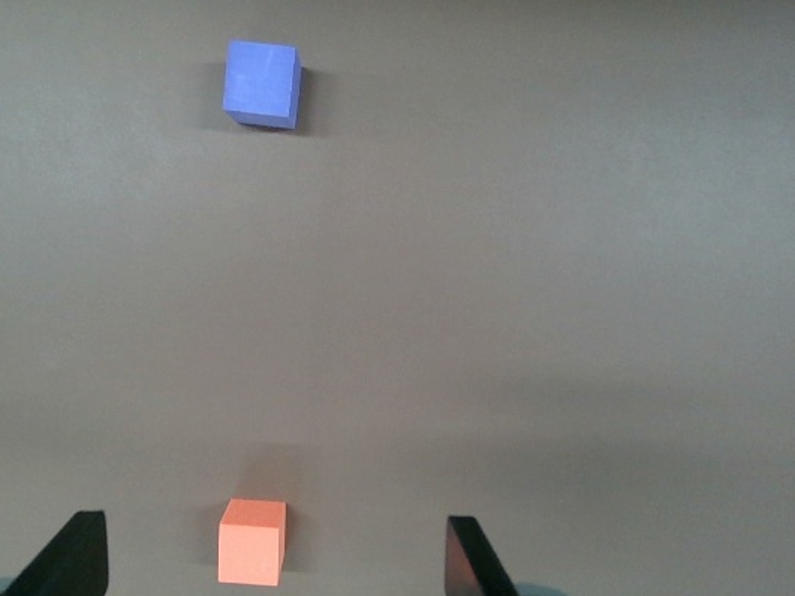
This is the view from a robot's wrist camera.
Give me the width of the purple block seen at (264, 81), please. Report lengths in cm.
The breadth of the purple block seen at (264, 81) is about 7.0 cm.
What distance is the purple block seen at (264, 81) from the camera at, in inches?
From where the picture was taken, the purple block seen at (264, 81) is about 20.0 in away.
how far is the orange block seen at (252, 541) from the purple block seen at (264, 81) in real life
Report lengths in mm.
The distance of the purple block seen at (264, 81) from the orange block seen at (252, 541) is about 435 mm.
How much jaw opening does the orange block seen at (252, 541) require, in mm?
Side to side, the width of the orange block seen at (252, 541) is about 67 mm.
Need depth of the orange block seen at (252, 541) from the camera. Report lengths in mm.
The orange block seen at (252, 541) has a depth from the camera of 573 mm.
